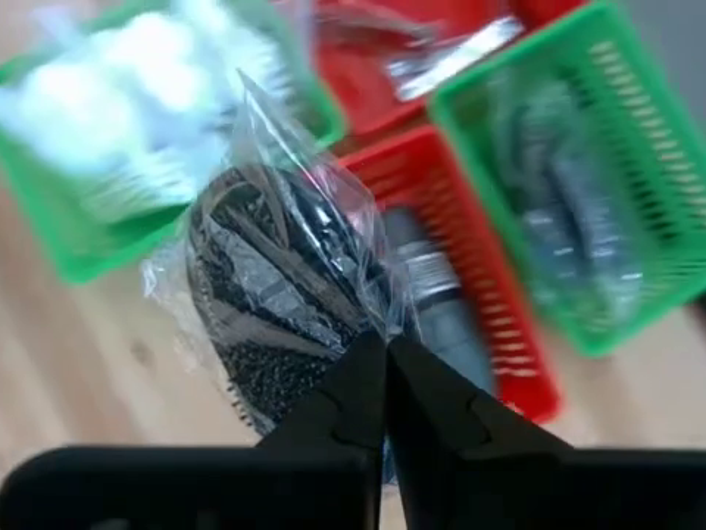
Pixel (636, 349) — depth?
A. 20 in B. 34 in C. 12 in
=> C
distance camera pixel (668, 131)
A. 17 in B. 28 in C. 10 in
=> C
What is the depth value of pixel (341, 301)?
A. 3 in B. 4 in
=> B
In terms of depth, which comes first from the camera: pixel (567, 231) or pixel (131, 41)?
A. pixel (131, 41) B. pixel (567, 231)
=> A
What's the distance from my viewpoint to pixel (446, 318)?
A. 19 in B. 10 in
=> B
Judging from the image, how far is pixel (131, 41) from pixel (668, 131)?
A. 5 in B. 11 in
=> B
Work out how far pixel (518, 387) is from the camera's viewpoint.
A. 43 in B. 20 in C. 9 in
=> C
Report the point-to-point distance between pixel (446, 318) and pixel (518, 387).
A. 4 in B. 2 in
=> B
